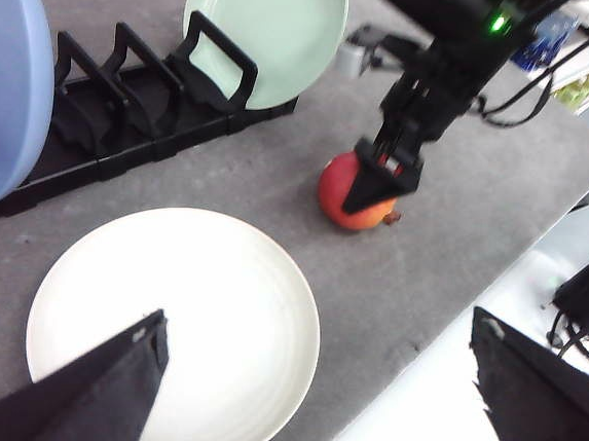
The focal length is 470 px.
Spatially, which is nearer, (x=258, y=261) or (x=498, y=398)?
(x=498, y=398)

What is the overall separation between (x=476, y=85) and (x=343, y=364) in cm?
25.5

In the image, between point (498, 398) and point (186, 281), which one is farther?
point (186, 281)

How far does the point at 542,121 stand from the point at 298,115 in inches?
17.98

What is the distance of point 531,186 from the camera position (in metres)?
0.64

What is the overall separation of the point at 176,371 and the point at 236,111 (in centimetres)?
28.0

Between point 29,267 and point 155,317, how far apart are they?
0.30 metres

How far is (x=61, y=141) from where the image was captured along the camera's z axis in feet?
1.45

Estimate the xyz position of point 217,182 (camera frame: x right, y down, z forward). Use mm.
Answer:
(-78, -39, 477)

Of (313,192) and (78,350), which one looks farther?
(313,192)

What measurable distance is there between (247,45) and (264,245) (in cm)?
25.5

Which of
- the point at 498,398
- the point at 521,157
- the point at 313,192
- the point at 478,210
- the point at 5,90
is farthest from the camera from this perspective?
the point at 521,157

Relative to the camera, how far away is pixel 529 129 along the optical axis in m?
0.74

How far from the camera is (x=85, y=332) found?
1.141ft

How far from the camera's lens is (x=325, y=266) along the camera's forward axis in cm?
45.2

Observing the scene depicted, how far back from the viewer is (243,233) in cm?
42.1

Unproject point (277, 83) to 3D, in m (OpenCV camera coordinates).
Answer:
(-0.019, -0.153, 0.519)

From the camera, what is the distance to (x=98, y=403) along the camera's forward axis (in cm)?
9.4

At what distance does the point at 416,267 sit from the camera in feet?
1.59

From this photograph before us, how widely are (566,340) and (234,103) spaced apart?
43.7 cm

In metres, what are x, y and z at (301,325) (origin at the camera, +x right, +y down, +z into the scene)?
(0.006, 0.087, 0.389)

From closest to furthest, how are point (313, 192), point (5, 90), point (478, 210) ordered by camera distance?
point (5, 90) → point (313, 192) → point (478, 210)

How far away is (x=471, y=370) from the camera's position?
1.415 ft
